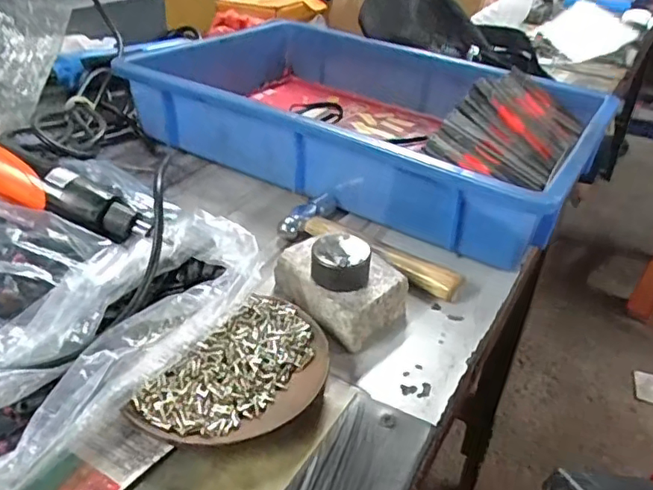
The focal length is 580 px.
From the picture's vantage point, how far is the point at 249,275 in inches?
14.45

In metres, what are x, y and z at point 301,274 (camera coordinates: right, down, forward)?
(-0.017, 0.020, 0.387)

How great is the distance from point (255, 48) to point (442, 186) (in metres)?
0.422

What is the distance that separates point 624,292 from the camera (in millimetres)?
1550

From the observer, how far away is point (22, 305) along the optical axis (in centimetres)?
34.1

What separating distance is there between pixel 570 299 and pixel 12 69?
1344 mm

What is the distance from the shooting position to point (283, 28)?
0.751 meters

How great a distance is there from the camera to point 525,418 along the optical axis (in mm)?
1155

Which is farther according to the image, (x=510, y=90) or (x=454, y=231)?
(x=510, y=90)

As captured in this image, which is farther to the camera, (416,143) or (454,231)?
(416,143)

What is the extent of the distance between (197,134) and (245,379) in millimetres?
306

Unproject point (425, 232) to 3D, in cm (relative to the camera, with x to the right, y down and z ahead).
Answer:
(8.1, -1.0, 47.1)

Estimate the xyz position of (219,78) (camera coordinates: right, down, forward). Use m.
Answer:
(-0.134, -0.210, 0.742)

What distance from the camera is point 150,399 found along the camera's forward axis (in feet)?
0.999

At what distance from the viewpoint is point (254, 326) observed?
34.8cm

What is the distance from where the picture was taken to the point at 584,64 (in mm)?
989

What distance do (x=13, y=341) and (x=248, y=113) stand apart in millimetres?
262

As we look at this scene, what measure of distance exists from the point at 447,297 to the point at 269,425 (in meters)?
0.169

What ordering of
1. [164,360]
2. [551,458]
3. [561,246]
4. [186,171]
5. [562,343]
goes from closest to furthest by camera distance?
[164,360]
[186,171]
[551,458]
[562,343]
[561,246]

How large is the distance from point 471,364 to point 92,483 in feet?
0.725

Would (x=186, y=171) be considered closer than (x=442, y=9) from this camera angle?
Yes

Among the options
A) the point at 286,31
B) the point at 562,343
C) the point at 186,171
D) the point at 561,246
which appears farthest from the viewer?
the point at 561,246

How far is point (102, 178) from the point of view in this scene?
1.442 ft
